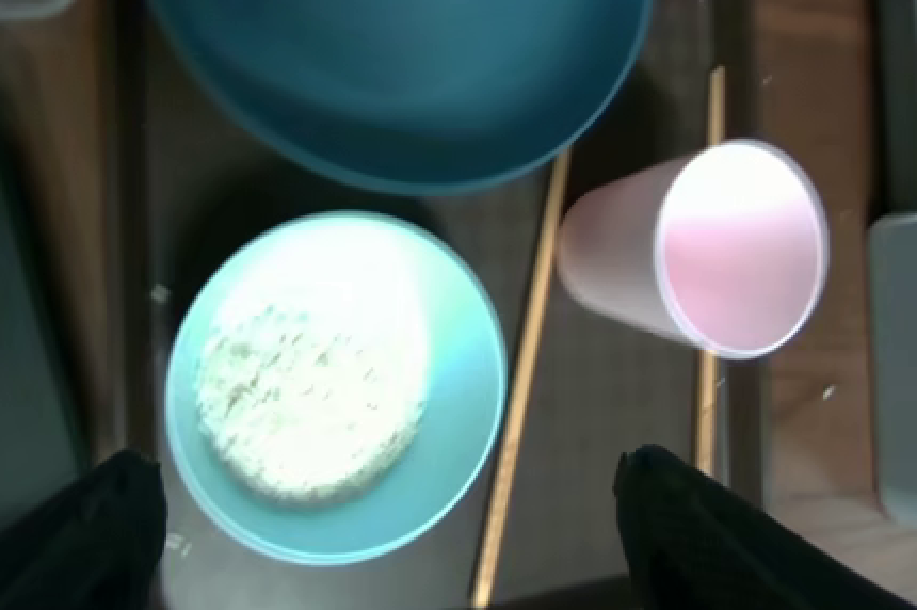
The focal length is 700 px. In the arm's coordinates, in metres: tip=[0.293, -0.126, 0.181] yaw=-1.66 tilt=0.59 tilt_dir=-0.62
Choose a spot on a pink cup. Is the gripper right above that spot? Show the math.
Pink cup: at (694, 242)
Going straight down, the gripper lands at: (229, 348)
Error right in the picture: about 0.193 m
Error up in the picture: about 0.044 m
Picture right, in the arm's axes = (cos(yaw), sin(yaw)) = (cos(-1.66), sin(-1.66)) = (-0.089, -0.996)
Picture up, in the arm's axes = (-sin(yaw), cos(yaw)) = (0.996, -0.089)
Move = error right * picture right + error up * picture up = 0.193 * (-0.089, -0.996) + 0.044 * (0.996, -0.089) = (0.027, -0.196) m
Goal = tip + move = (0.293, -0.126) + (0.027, -0.196) = (0.320, -0.322) m
Distance to move = sqrt(0.027^2 + (-0.196)^2) = 0.198 m
Lined up (within 0.02 m)? 0.198 >= 0.02, so no
